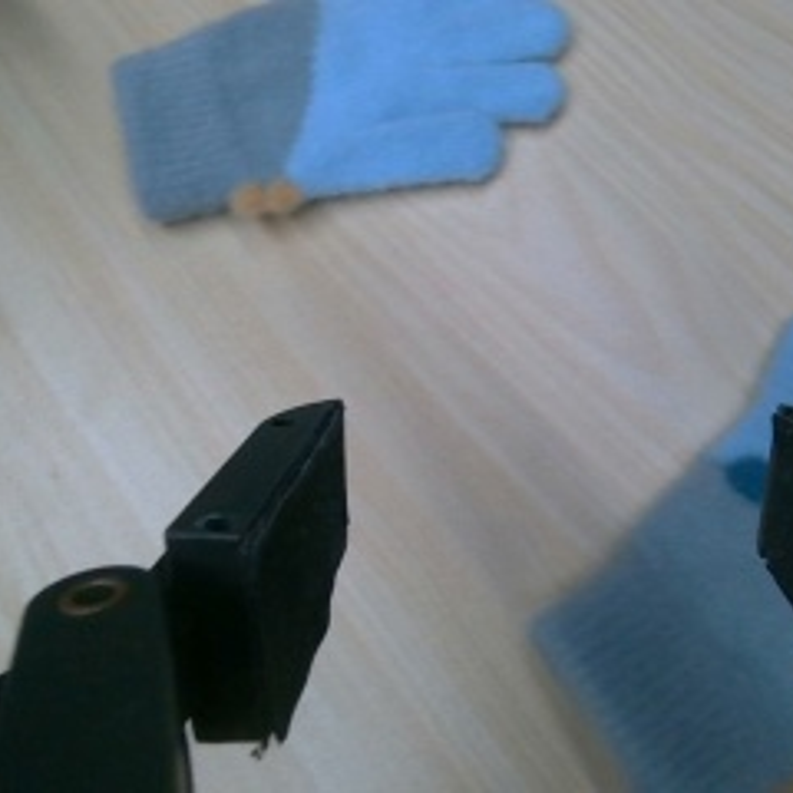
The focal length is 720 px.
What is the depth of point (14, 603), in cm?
18.4
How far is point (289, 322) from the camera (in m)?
0.203
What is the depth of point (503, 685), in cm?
17.2
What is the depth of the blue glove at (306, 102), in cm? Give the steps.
True size: about 12.6 cm
Edge pixels: (125, 132), (549, 62)
Size in pixels = sqrt((549 - 125)^2 + (132 - 62)^2) = 430 px
Depth = focal length * true size / size in pixels = 720 * 12.6 / 430 = 21.1 cm
